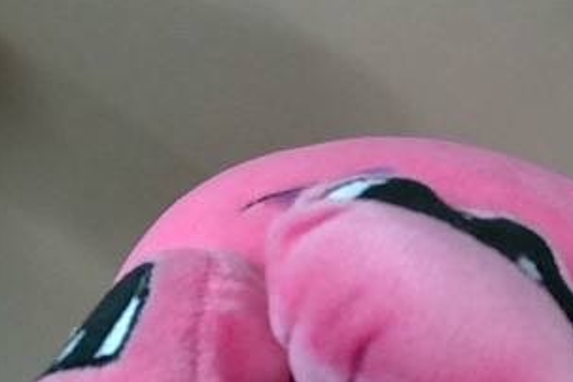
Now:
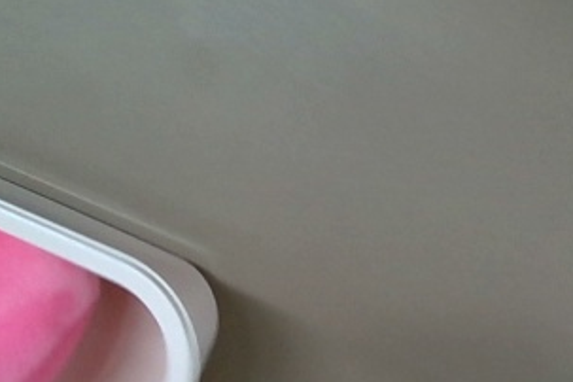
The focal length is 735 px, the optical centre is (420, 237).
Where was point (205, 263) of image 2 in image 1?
out of view
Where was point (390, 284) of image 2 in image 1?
[110, 7]
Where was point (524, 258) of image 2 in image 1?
[282, 0]
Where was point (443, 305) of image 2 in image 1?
[174, 47]
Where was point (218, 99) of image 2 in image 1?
out of view
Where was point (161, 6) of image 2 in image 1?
out of view
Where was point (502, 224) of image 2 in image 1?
out of view
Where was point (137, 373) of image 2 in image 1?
out of view
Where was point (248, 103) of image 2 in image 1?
out of view
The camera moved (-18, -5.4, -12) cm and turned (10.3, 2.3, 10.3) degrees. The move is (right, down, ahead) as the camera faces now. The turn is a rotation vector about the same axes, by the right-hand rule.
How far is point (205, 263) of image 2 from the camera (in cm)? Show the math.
In image 1: out of view, so can't triangulate
Estimated depth ≈ 52.8 cm
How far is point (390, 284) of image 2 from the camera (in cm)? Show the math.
In image 1: (110, 7)
Lens distortion: small
With the camera's turn undone = (110, 7) rotated by (-10.3, -2.3, -10.3) degrees = (61, 202)
Shift in x = 61 - 390 = -329 px
Pixels from centre = 61 - 420 = -359 px
Depth = (focal length × move right - pixels from centre × move ahead) / shift = (735 × (-18) - (-359) × (-12)) / (-329) = (-13230 - 4308) / (-329) = -17538 / (-329) = 53.3 cm
